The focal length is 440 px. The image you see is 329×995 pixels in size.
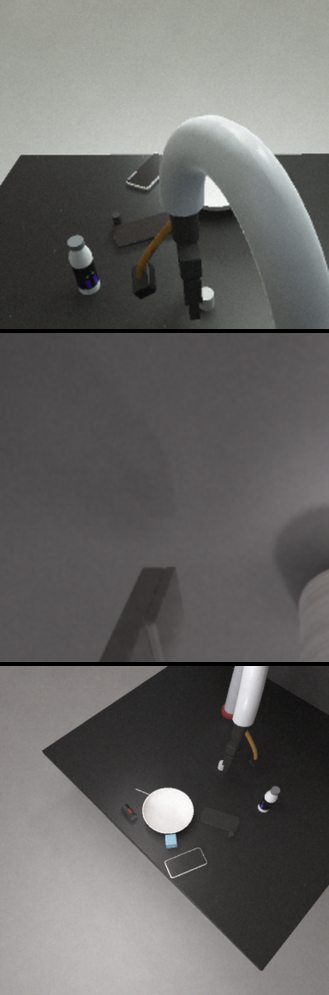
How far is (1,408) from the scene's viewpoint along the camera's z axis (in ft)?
0.378

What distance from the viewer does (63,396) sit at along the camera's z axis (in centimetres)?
10.9

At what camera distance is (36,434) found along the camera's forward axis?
117mm

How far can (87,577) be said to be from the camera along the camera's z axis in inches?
5.46

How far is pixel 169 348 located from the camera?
9.6cm

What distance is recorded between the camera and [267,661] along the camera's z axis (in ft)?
0.465

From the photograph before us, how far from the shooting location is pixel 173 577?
0.318ft
